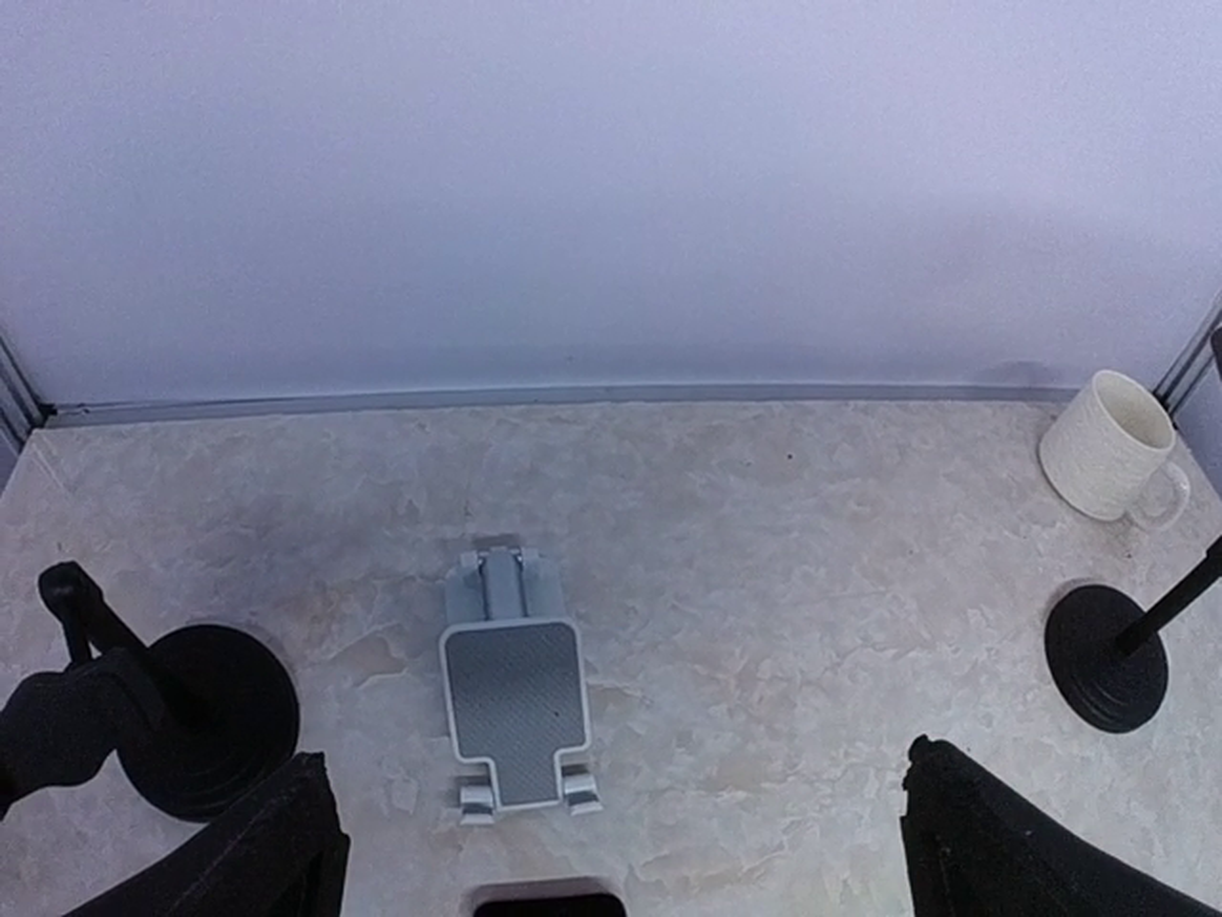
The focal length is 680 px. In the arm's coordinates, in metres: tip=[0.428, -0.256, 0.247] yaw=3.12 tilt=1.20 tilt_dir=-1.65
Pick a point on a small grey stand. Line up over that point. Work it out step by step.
Small grey stand: at (510, 648)
Spot straight below the gripper: (560, 909)
Gap right in the image: about -0.026 m
Gap up in the image: about 0.110 m
Image right, in the arm's axes = (cos(yaw), sin(yaw)) = (cos(3.12), sin(3.12)) = (-1.000, 0.022)
Image up, in the arm's axes = (-sin(yaw), cos(yaw)) = (-0.022, -1.000)
Move = gap right * image right + gap up * image up = -0.026 * (-1.000, 0.022) + 0.110 * (-0.022, -1.000) = (0.024, -0.111) m
Goal = tip + move = (0.428, -0.256) + (0.024, -0.111) = (0.452, -0.367) m
Distance to move = sqrt(0.024^2 + (-0.111)^2) = 0.114 m
Lined up already (within 0.02 m)? 0.114 >= 0.02, so no
